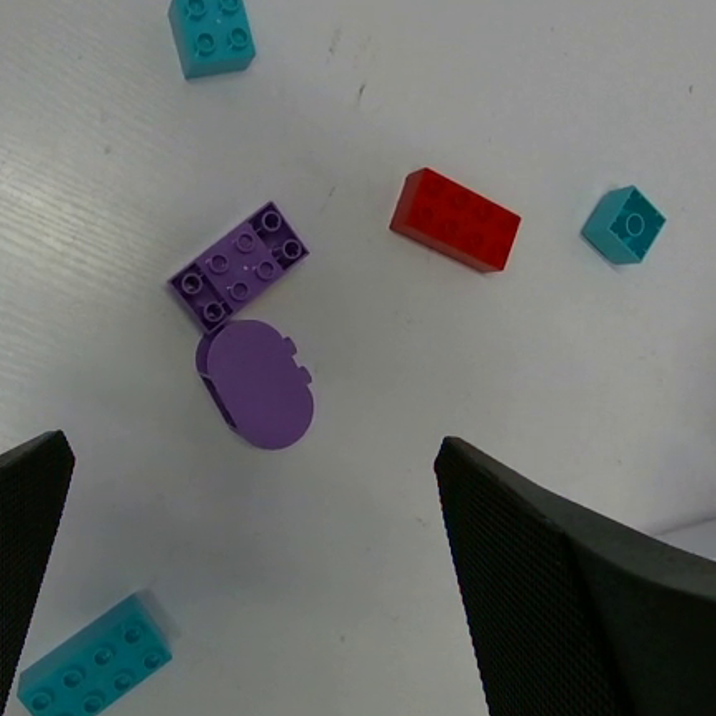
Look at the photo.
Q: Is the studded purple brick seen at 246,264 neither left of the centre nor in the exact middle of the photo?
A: No
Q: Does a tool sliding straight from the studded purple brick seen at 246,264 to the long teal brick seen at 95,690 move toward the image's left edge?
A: Yes
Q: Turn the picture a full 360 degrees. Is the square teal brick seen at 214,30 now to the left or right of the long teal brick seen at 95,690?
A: Right
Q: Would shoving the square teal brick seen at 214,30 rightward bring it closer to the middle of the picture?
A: Yes
